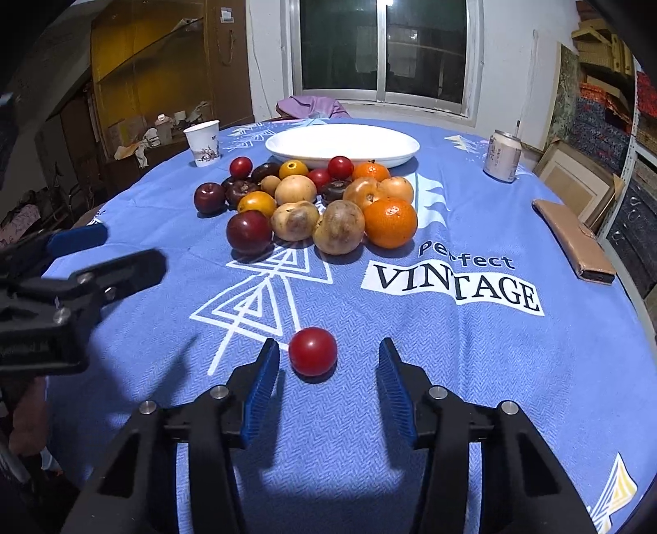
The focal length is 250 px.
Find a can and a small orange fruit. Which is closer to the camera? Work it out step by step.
Can: at (505, 149), depth ≈ 31.4 cm
Small orange fruit: at (391, 219), depth ≈ 19.0 cm
Comparison: 19.0 < 31.4
Answer: small orange fruit
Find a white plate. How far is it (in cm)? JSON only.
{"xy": [318, 143], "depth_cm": 43.7}
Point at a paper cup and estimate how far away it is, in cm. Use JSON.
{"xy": [201, 136], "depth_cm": 37.0}
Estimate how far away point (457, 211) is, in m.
0.26
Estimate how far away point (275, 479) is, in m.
0.09
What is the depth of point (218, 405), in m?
0.07
